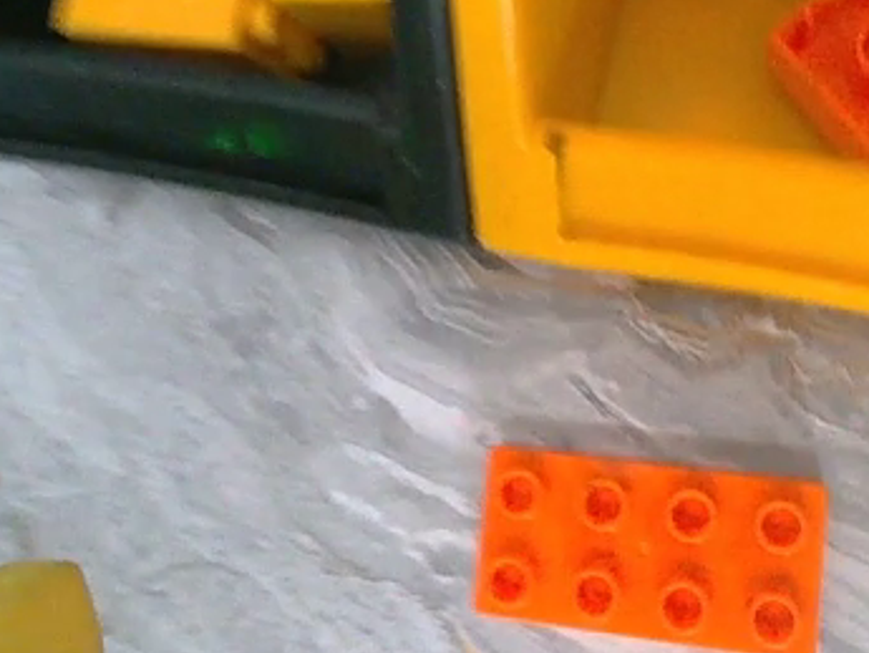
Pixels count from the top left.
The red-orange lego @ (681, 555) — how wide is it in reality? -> approx. 3.1 centimeters
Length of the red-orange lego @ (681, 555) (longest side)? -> approx. 6.2 centimeters
